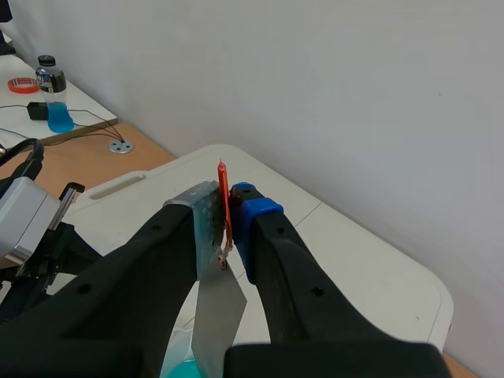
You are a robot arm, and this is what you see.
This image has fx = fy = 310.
The object referred to as the blue liquid at column 60, row 122 is roughly 3.6 inches long.
The camera is separated from the blue liquid at column 60, row 122 by 37.2 inches.
